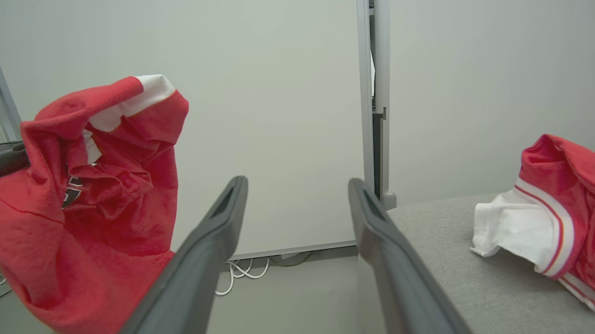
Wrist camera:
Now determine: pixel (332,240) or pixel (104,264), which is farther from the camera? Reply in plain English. Pixel (332,240) is further.
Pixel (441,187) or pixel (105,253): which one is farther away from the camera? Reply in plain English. Pixel (441,187) is deeper.
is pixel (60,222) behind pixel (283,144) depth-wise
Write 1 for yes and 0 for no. 0
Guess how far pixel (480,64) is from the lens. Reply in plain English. Around 26.5 inches.
